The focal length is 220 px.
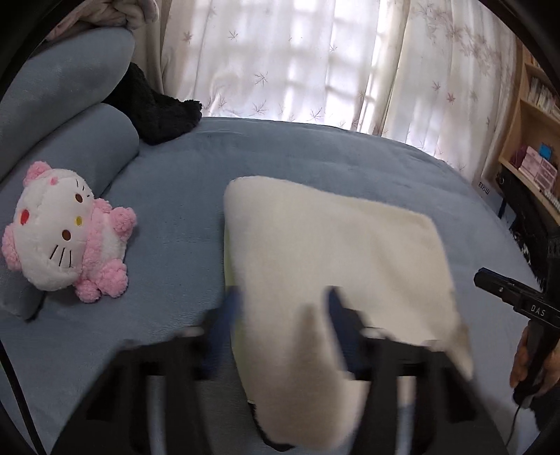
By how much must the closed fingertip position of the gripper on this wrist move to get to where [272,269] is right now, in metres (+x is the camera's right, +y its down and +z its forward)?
(-0.004, -0.011, 0.029)

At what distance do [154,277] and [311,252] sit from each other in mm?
223

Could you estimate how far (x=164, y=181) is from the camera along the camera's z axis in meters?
0.424

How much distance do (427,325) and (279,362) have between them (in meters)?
0.157

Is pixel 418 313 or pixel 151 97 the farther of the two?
pixel 151 97

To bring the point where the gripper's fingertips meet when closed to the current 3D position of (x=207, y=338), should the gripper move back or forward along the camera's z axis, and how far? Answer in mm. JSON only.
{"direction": "back", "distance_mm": 61}

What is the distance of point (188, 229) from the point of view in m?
0.335

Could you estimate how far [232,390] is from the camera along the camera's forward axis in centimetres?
17.2

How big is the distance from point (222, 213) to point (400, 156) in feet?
2.560

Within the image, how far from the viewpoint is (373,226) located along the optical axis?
0.244 metres

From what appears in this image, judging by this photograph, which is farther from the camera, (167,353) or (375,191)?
(375,191)

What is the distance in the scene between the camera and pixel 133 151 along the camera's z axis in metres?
0.487

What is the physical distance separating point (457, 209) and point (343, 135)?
0.546 metres

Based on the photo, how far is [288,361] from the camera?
116 millimetres

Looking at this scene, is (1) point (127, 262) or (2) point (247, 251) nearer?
(2) point (247, 251)

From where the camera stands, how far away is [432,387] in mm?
44

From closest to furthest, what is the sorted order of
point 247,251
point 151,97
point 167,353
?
point 167,353 → point 247,251 → point 151,97

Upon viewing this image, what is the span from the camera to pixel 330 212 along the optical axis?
0.791ft

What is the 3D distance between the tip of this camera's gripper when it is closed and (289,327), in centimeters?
2.4

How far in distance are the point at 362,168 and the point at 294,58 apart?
0.589 meters

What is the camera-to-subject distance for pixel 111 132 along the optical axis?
0.375 metres

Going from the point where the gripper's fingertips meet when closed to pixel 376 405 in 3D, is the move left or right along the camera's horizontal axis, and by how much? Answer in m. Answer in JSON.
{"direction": "right", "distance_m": 0.027}

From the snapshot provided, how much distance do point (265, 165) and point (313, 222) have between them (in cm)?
33.9

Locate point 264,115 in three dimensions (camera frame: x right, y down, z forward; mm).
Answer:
(-63, -551, 856)

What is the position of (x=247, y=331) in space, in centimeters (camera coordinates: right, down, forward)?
(-1.9, 5.9, 12.6)

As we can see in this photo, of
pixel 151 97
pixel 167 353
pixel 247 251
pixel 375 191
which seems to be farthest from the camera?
pixel 151 97

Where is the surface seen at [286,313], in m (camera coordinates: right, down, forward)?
(0.005, 0.050, 0.137)
